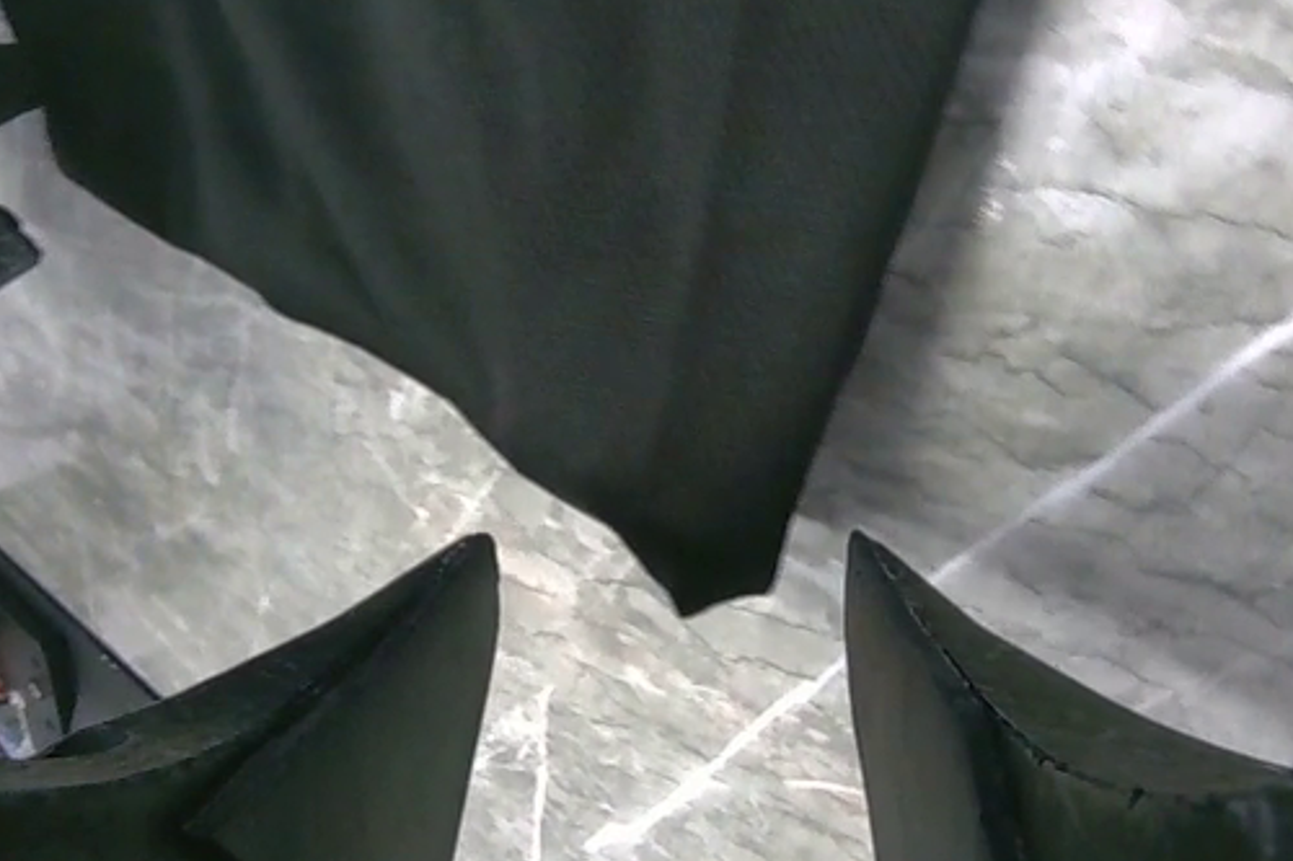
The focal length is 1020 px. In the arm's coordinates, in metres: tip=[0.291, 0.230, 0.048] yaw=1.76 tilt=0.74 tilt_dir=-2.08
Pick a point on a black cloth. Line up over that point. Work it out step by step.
Black cloth: at (554, 32)
Spot straight below the gripper: (732, 514)
Gap right in the image ≈ -0.024 m
Gap up in the image ≈ 0.071 m
Image right, in the arm's axes = (cos(yaw), sin(yaw)) = (cos(1.76), sin(1.76)) = (-0.188, 0.982)
Image up, in the arm's axes = (-sin(yaw), cos(yaw)) = (-0.982, -0.188)
Move = gap right × image right + gap up × image up = -0.024 × (-0.188, 0.982) + 0.071 × (-0.982, -0.188) = (-0.065, -0.037) m
Target = tip + move = (0.291, 0.230) + (-0.065, -0.037) = (0.226, 0.193) m
Distance to move = √((-0.065)² + (-0.037)²) = 0.075 m
Lined up before the move (within 0.02 m)? 0.075 ≥ 0.02, so no
